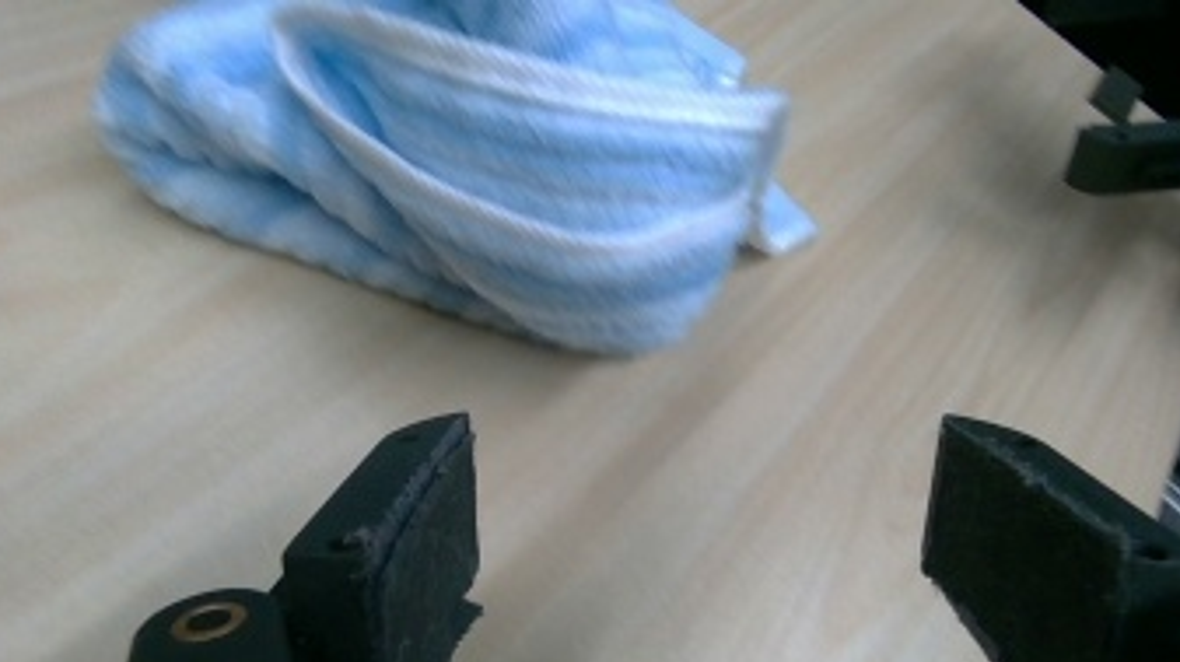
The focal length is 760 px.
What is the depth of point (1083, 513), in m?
0.073
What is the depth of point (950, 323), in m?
0.249
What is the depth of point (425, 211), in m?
0.141
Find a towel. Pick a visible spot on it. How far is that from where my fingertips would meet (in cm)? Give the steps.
Where the fingertips would meet: at (702, 471), depth ≈ 11.4 cm
Towel: at (498, 155), depth ≈ 13.3 cm
Forward = object depth − fingertip depth = 13.3 − 11.4 = 1.9 cm
Right of the fingertips ≈ -3.4 cm
Down from the fingertips ≈ -5.4 cm
Straight-line distance = √(forward² + right² + down²) = √(1.9² + (-3.4)² + (-5.4)²) = 6.7 cm
